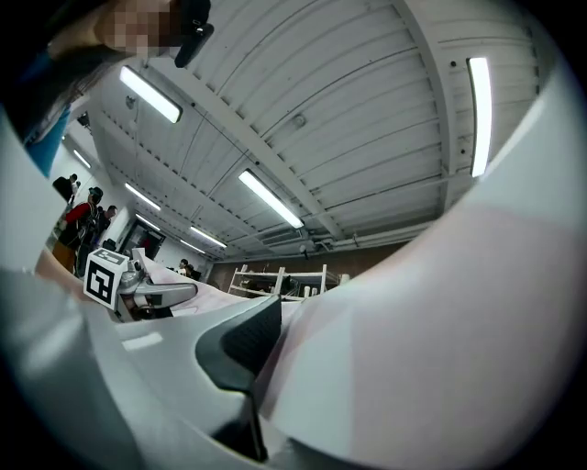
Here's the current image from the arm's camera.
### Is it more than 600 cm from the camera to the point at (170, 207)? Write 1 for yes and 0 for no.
0

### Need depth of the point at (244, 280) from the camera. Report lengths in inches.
~152.6 in

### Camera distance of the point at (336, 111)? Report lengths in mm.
~1069 mm

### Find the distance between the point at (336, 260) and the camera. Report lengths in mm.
~2763 mm

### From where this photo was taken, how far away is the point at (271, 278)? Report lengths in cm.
~307.9 cm

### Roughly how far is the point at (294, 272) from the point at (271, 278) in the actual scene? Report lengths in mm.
~565 mm

